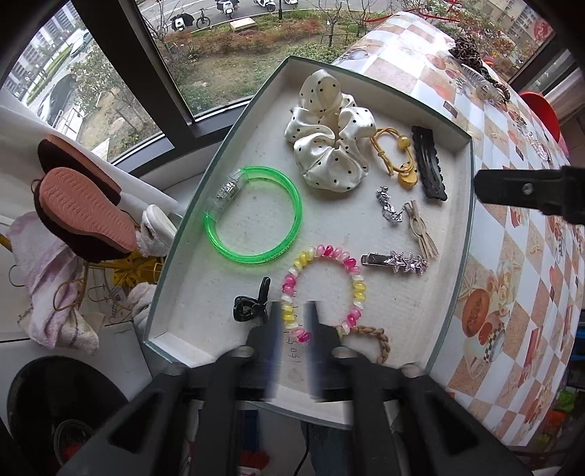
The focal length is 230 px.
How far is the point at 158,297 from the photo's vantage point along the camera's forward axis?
0.141 metres

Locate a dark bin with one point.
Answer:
(55, 403)

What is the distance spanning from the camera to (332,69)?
6.55 inches

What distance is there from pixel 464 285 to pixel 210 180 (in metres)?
0.252

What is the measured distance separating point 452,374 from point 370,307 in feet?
0.440

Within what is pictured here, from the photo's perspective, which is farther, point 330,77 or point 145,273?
point 145,273

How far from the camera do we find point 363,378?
62 millimetres

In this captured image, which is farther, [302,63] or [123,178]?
[123,178]

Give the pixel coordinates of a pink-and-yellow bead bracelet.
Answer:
[329, 252]

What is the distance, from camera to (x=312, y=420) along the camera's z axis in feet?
0.422

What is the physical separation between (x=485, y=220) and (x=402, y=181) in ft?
0.412

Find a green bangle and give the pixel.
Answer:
(249, 258)

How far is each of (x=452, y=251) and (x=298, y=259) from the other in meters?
0.137

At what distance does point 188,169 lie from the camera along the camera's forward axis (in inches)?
27.71

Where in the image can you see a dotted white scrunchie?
[324,135]

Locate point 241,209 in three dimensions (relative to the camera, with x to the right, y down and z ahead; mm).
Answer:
(-43, -33, 178)

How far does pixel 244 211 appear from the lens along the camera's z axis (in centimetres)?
17.8

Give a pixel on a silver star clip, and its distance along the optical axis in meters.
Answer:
(398,262), 0.167 meters

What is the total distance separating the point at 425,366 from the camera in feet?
0.450

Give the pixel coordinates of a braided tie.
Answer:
(377, 336)

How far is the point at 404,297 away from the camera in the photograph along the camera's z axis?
0.171m

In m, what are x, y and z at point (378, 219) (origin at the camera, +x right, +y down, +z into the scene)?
(0.069, -0.026, 0.177)

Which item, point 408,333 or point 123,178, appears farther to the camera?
point 123,178
